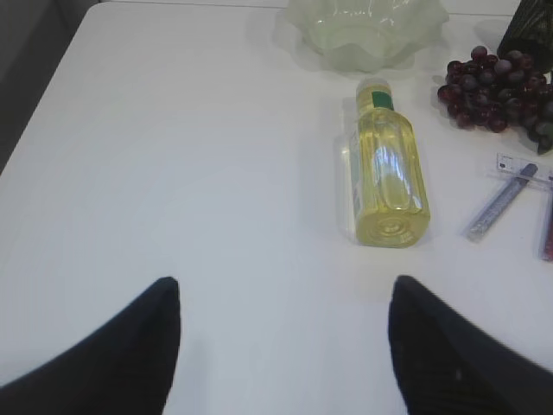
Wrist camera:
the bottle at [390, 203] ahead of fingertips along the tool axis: 23.6 centimeters.
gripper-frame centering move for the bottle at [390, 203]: 9.4 centimeters to the right / 6.6 centimeters down.
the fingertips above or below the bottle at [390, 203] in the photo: Below.
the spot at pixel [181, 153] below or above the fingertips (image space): Above.
